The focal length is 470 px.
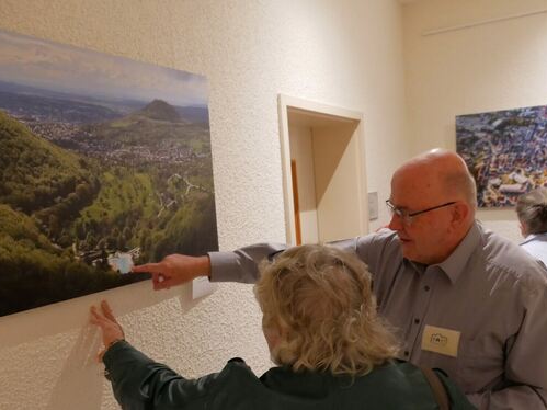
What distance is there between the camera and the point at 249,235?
204 centimetres

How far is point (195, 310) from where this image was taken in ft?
5.76

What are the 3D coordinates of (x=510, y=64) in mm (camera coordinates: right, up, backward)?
(1955, 1163, -3842)

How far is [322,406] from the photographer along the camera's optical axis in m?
0.89

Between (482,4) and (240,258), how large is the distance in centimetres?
346

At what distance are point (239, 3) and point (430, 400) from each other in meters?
1.71

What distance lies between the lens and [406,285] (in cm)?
146

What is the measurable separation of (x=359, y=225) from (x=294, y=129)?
2.61 ft

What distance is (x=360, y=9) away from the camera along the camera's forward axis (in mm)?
3295

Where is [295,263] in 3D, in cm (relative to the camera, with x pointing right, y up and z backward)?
(5, -13, -102)

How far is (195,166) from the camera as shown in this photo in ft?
5.57

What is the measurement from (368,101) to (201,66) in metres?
1.95

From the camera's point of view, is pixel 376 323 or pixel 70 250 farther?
pixel 70 250

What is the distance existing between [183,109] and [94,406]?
39.0 inches

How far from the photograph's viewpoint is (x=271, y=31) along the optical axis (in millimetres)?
2229

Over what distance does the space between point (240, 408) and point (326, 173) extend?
249 centimetres

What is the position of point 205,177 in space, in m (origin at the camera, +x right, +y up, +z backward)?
(-0.25, 0.10, -1.74)

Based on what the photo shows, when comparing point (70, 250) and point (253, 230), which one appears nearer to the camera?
point (70, 250)

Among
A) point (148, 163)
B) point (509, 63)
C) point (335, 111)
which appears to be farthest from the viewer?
point (509, 63)

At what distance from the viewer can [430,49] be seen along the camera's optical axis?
4.14 meters

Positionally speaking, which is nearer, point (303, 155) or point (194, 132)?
point (194, 132)

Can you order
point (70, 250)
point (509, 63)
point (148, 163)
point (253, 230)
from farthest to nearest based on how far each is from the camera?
point (509, 63)
point (253, 230)
point (148, 163)
point (70, 250)

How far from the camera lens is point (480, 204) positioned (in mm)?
4008
